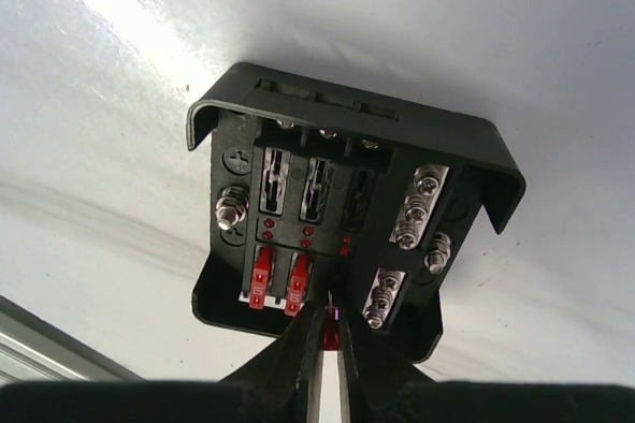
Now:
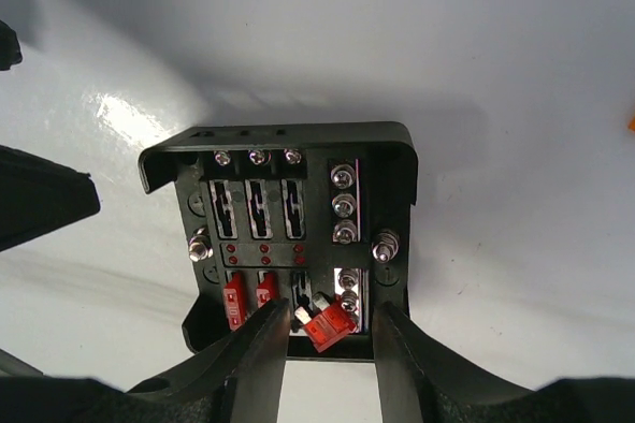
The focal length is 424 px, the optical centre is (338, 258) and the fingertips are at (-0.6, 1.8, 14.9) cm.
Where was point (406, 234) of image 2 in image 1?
[460, 242]
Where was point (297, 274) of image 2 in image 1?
[336, 263]
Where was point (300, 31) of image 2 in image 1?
out of view
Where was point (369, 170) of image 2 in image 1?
[456, 180]
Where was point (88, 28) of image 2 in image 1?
out of view
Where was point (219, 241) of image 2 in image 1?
[258, 213]
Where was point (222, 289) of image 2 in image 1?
[249, 263]
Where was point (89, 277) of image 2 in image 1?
[64, 205]
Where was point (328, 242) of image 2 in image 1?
[382, 240]
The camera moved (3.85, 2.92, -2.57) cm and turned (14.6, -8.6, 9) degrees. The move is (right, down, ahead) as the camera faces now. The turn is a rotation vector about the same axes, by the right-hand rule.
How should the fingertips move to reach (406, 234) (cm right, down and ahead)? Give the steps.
In image 1: (460, 242)
Lens distortion: small
Corrected for the turn = (460, 242) rotated by (-14.6, 8.6, -9) degrees = (540, 328)
Shift in x = 540 - 406 = 134 px
Pixels from centre = 540 - 338 = 202 px
Depth = (focal length · move right - pixels from centre · move ahead) / shift = (424 · 3.85 - 202 · (-2.57)) / 134 = (1632.4 - (-519.14)) / 134 = 2151.54 / 134 = 16.1 cm
Right of the camera = (x - centre x) · depth / focal length = (406 - 338) · 16.1 / 424 = 2.6 cm
Down from the camera = (y - centre y) · depth / focal length = (234 - 258) · 16.1 / 424 = -0.9 cm
From the fingertips = (right, down, depth) - fingertips = (2.6, -0.9, 16.1) - (-0.6, 1.8, 14.9) = (3.2, -2.7, 1.2) cm
Would closing now pinch that exact spot? no
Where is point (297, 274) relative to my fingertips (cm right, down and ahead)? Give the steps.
In image 1: (336, 263)
Lens distortion: small
Corrected for the turn = (336, 263) rotated by (-14.6, 8.6, -9) degrees = (411, 369)
Shift in x = 411 - 297 = 114 px
Pixels from centre = 411 - 338 = 73 px
Depth = (focal length · move right - pixels from centre · move ahead) / shift = (424 · 3.85 - 73 · (-2.57)) / 114 = (1632.4 - (-187.61)) / 114 = 1820.01 / 114 = 16.0 cm
Right of the camera = (x - centre x) · depth / focal length = (297 - 338) · 16.0 / 424 = -1.5 cm
Down from the camera = (y - centre y) · depth / focal length = (274 - 258) · 16.0 / 424 = 0.6 cm
From the fingertips = (right, down, depth) - fingertips = (-1.5, 0.6, 16.0) - (-0.6, 1.8, 14.9) = (-0.9, -1.2, 1.1) cm
Would closing now pinch that exact spot? no
